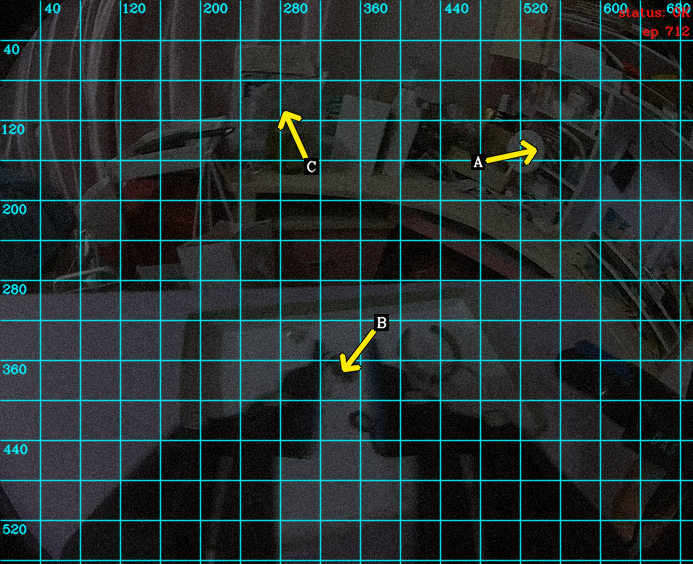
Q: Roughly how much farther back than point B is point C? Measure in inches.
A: I'd say 9.8 inches.
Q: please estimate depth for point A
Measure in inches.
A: Its depth is about 25.1 inches.
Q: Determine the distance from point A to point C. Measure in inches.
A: roughly 30.6 inches
